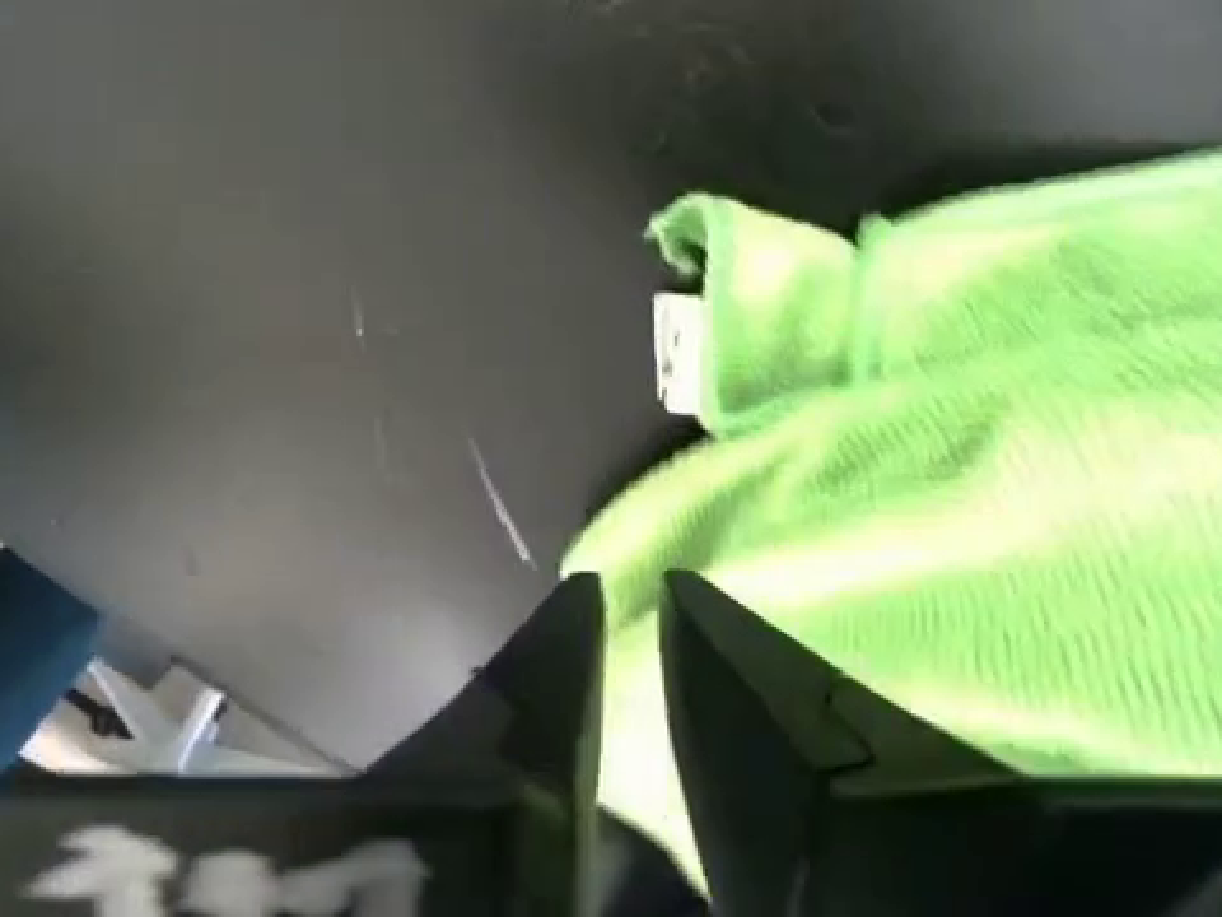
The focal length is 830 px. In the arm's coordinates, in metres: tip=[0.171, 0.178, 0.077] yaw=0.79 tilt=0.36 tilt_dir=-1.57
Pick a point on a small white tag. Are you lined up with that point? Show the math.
Small white tag: pixel (678, 309)
Going straight down, the gripper lands at: (687, 381)
Gap right in the picture ~ -0.004 m
Gap up in the picture ~ 0.009 m
Picture right, in the arm's axes = (cos(yaw), sin(yaw)) = (cos(0.79), sin(0.79)) = (0.704, 0.710)
Picture up, in the arm's axes = (-sin(yaw), cos(yaw)) = (-0.710, 0.704)
Move = gap right * picture right + gap up * picture up = -0.004 * (0.704, 0.710) + 0.009 * (-0.710, 0.704) = (-0.009, 0.003) m
Goal = tip + move = (0.171, 0.178) + (-0.009, 0.003) = (0.162, 0.181) m
Distance to move = sqrt((-0.009)**2 + 0.003**2) = 0.009 m
Lined up (within 0.02 m)? 0.009 < 0.02, so yes
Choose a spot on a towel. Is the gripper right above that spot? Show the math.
Towel: pixel (1017, 485)
Going straight down, the gripper lands at: (687, 381)
Gap right in the picture ~ 0.053 m
Gap up in the picture ~ 0.003 m
Picture right, in the arm's axes = (cos(yaw), sin(yaw)) = (cos(0.79), sin(0.79)) = (0.704, 0.710)
Picture up, in the arm's axes = (-sin(yaw), cos(yaw)) = (-0.710, 0.704)
Move = gap right * picture right + gap up * picture up = 0.053 * (0.704, 0.710) + 0.003 * (-0.710, 0.704) = (0.035, 0.040) m
Goal = tip + move = (0.171, 0.178) + (0.035, 0.040) = (0.206, 0.218) m
Distance to move = sqrt(0.035**2 + 0.040**2) = 0.053 m
Lined up (within 0.02 m)? 0.053 >= 0.02, so no
